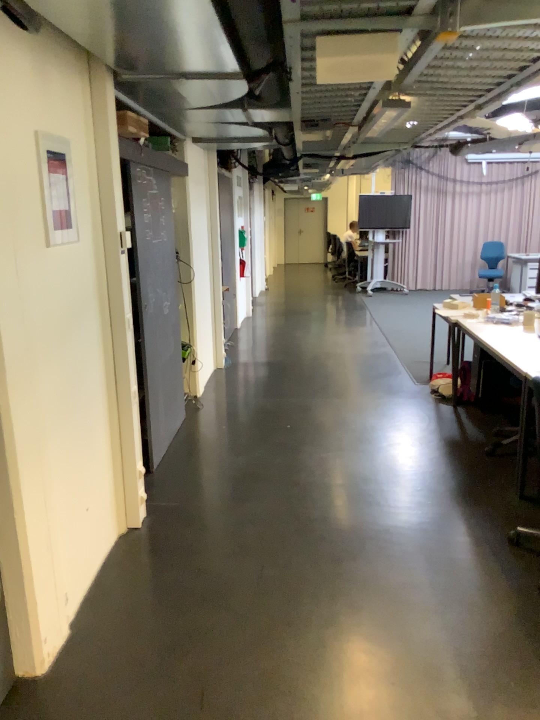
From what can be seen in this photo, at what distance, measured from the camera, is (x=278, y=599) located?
8.21ft

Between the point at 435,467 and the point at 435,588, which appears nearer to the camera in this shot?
the point at 435,588

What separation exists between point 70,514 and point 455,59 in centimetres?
232

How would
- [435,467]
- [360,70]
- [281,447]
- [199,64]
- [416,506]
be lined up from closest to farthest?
1. [360,70]
2. [199,64]
3. [416,506]
4. [435,467]
5. [281,447]

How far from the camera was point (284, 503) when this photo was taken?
3330 mm

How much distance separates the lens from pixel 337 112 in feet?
10.6

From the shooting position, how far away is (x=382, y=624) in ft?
7.67

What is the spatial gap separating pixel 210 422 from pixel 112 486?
1757 millimetres

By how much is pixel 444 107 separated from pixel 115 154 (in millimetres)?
1794

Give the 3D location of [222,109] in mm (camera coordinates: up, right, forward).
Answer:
(1386, -267, 3395)

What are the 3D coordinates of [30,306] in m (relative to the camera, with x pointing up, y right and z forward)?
(0.15, -0.80, 2.01)

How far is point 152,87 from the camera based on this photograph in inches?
112

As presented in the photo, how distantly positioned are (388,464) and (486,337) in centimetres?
109

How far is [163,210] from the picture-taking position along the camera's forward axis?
12.5 feet

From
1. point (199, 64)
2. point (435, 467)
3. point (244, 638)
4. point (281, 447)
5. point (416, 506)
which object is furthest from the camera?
point (281, 447)

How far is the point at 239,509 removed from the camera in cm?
328

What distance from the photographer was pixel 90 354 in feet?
8.61

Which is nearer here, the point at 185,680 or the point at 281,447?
the point at 185,680

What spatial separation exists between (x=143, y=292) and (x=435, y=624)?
2.42 metres

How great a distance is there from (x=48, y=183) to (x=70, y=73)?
1.88ft

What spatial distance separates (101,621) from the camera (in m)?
2.37

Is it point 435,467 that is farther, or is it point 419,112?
point 435,467

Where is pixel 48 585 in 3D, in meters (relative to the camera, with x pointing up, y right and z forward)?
(-0.84, -0.80, 2.15)
